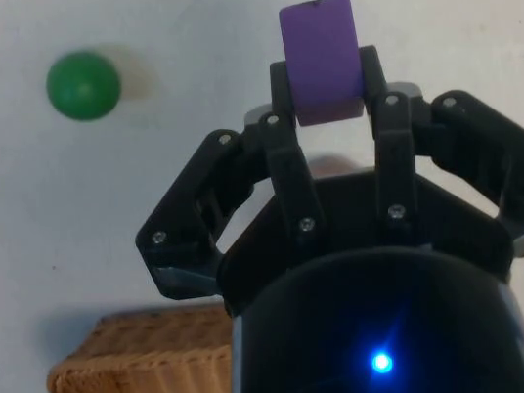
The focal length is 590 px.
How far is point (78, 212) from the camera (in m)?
0.460
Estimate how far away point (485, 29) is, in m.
0.369
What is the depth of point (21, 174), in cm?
43.6
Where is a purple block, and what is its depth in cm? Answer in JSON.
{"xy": [323, 62], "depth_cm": 19.7}
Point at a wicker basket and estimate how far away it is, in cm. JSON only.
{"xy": [171, 351], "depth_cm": 47.5}
